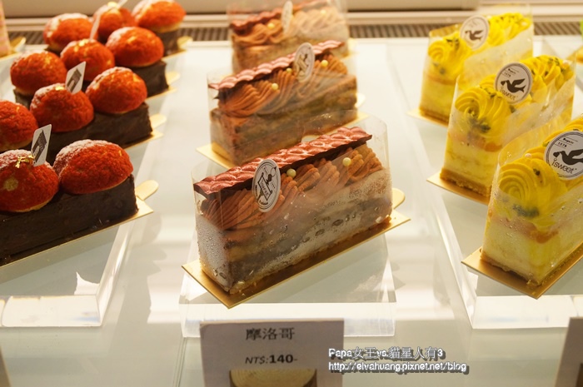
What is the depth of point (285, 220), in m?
0.388
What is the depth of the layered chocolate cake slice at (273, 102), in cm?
52.7
